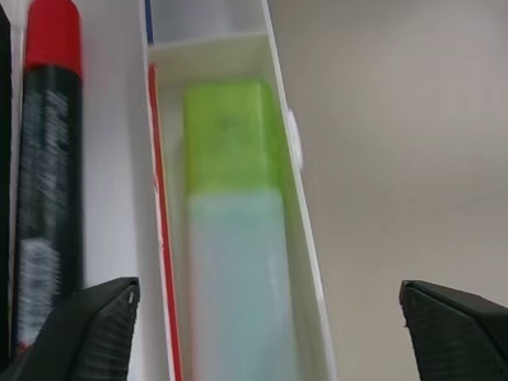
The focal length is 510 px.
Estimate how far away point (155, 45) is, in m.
0.152
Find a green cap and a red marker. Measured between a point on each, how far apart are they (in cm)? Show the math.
Green cap: at (234, 140), depth ~ 13.2 cm
Red marker: at (45, 193), depth ~ 12.7 cm
Offset across the image ~ 5.0 cm
Depth offset = 13.2 - 12.7 = 0.5 cm
Total distance = sqrt(offset across the image**2 + depth offset**2) = sqrt(5.0**2 + 0.5**2) = 5.0 cm
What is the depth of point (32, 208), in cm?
12.5
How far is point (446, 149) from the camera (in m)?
0.151
